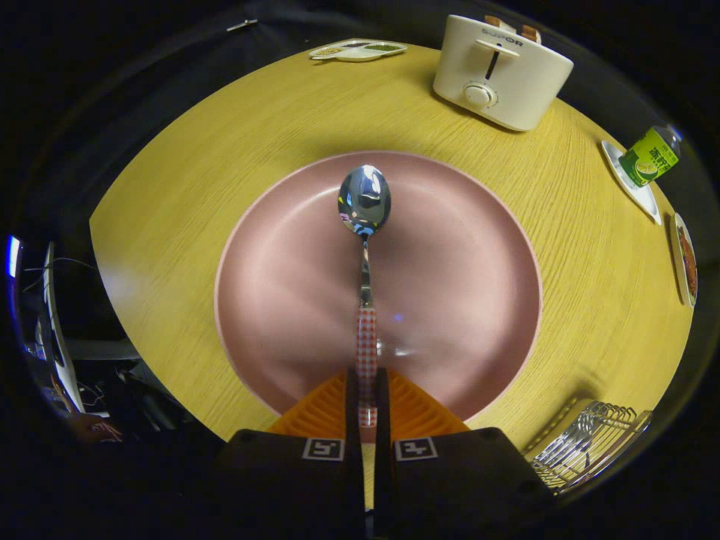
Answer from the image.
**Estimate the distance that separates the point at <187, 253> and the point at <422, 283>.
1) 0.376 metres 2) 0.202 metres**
2

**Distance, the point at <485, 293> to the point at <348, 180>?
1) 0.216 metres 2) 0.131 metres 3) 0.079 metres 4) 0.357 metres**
2

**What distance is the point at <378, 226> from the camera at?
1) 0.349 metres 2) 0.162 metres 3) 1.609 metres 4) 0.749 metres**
2

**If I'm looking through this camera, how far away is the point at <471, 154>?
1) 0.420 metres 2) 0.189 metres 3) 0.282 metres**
2

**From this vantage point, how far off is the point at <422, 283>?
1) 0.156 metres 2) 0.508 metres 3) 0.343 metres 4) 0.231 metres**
1

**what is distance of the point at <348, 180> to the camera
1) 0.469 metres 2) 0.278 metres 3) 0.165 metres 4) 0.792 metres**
3

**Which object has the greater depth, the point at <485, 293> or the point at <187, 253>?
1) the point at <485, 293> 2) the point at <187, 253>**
2

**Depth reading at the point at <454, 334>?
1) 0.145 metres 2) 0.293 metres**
1

